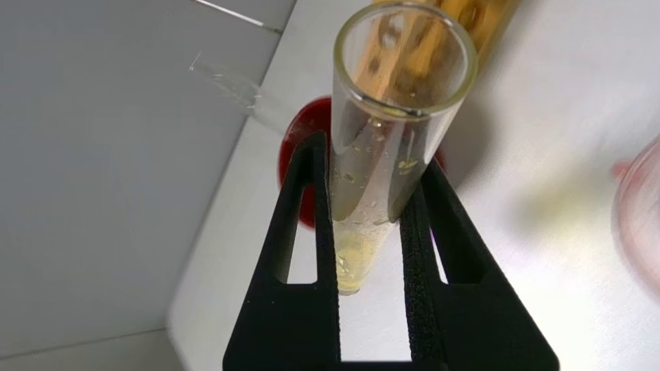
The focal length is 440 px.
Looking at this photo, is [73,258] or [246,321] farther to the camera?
[73,258]

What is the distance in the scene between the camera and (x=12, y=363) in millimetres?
486

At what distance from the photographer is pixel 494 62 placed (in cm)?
29.3

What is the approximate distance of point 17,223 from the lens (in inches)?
15.86

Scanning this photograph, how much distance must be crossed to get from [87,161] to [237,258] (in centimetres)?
17.8

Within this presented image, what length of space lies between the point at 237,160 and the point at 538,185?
1.041ft

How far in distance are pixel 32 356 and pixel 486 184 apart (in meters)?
0.520

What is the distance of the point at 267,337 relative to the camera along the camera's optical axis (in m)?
0.074

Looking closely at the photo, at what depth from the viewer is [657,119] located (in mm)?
231

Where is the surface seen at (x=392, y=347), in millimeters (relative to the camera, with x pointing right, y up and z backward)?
(47, -121, -339)

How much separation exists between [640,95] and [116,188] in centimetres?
43.5

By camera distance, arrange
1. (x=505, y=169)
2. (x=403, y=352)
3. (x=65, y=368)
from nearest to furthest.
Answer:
(x=505, y=169) → (x=403, y=352) → (x=65, y=368)

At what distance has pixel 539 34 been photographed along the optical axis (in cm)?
27.3

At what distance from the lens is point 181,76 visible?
41.2cm

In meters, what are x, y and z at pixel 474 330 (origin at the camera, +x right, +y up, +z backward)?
(0.023, -0.023, -0.073)

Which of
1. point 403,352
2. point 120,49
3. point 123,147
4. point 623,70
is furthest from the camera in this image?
point 123,147

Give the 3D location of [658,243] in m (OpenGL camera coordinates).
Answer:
(0.168, -0.030, -0.228)

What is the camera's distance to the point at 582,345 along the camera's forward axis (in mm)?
252

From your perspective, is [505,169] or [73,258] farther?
[73,258]

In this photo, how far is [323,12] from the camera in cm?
40.6

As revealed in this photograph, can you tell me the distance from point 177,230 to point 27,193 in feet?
0.530

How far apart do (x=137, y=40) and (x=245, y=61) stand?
4.17 inches

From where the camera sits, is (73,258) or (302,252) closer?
(302,252)
